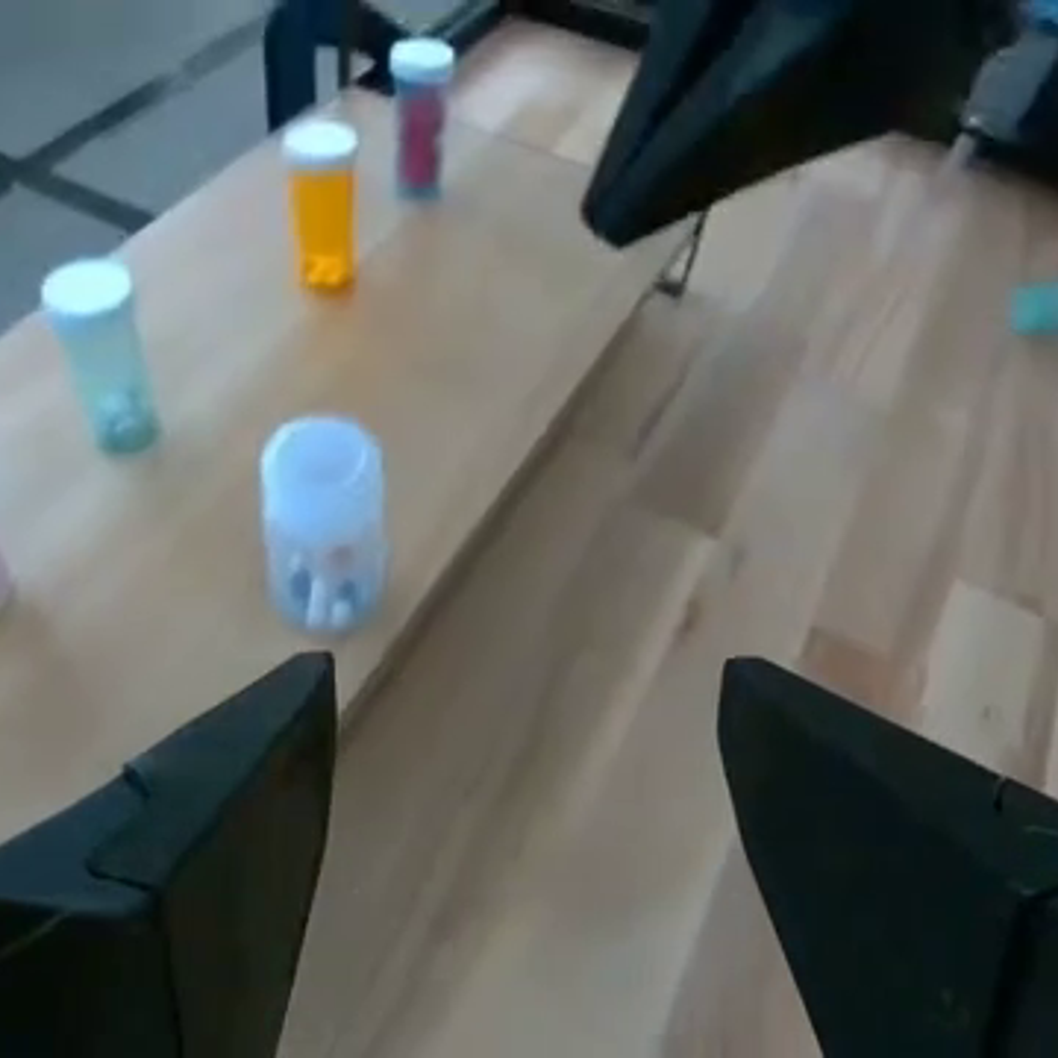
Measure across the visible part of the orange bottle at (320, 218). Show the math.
Real size ≈ 6.3 cm
Edge pixels: (320, 121), (320, 289)
Size in the image = 289 - 121 = 168 px
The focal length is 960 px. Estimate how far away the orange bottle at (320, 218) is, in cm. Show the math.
Depth = focal length · real size / size in the image = 960 · 6.3 / 168 = 36.0 cm
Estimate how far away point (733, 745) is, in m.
0.103
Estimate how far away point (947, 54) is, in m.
0.191
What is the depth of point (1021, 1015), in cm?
6.0
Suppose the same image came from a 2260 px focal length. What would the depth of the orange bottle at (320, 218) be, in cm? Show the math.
Depth = focal length · real size / size in the image = 2260 · 6.3 / 168 = 84.8 cm
